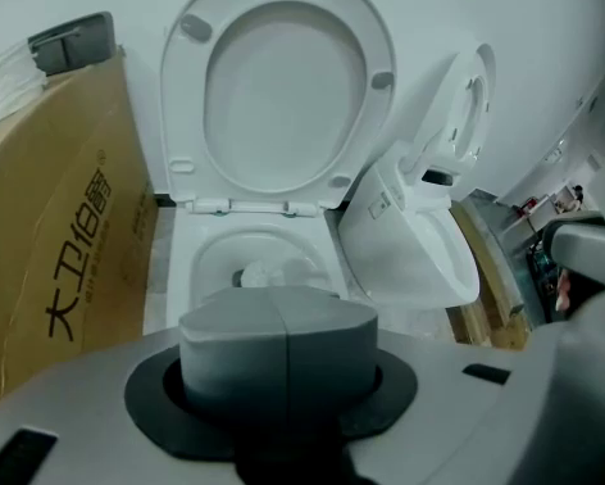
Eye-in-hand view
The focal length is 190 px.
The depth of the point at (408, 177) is 0.613 m.
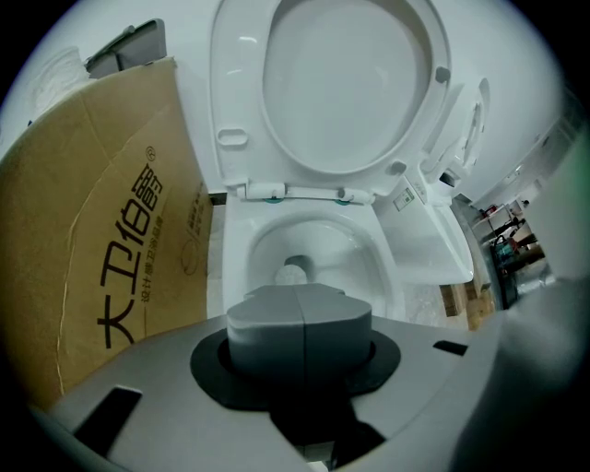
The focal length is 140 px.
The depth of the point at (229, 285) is 0.191 m.
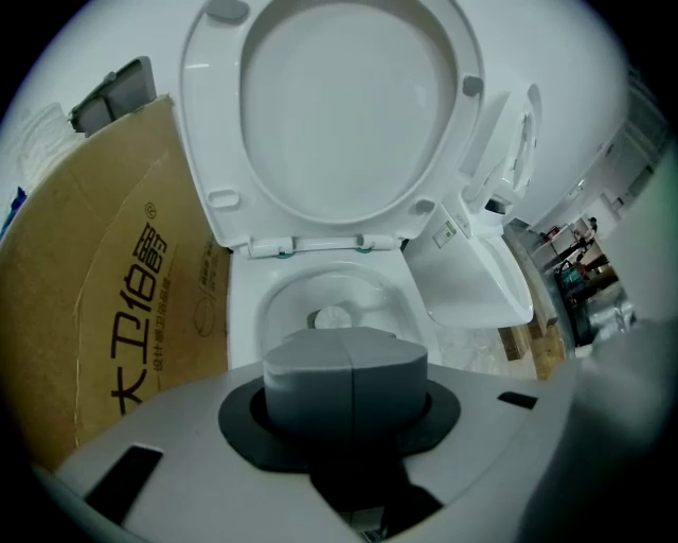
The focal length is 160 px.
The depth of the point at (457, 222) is 0.479 m.
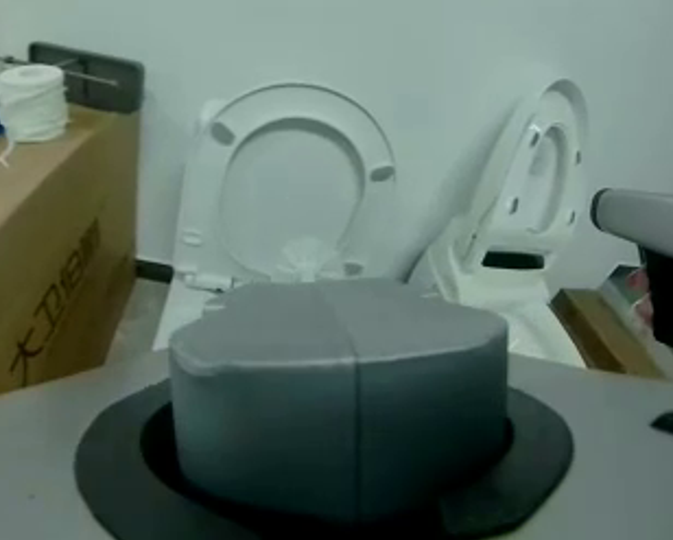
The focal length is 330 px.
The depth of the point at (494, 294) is 0.885 m.
